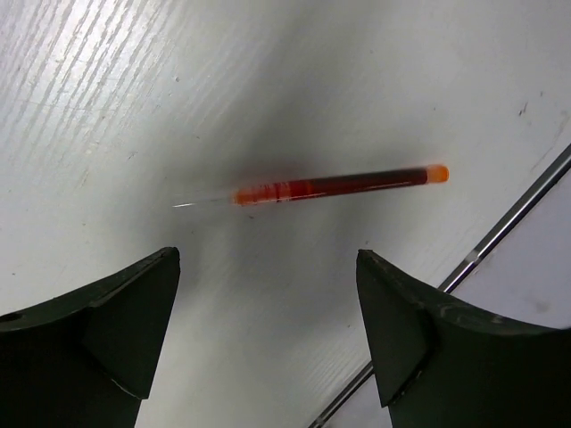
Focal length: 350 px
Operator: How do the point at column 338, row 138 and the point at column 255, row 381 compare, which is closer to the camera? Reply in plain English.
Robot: The point at column 338, row 138 is closer.
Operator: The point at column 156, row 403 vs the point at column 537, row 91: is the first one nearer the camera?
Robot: no
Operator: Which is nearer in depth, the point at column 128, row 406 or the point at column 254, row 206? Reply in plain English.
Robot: The point at column 128, row 406 is the nearer one.
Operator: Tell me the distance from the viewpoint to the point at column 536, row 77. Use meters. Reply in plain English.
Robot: Somewhere near 0.178 m.
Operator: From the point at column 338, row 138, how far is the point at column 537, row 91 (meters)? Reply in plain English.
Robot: Estimated: 0.111 m.
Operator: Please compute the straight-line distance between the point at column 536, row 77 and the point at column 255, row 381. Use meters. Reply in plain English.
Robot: About 0.236 m, straight-line.
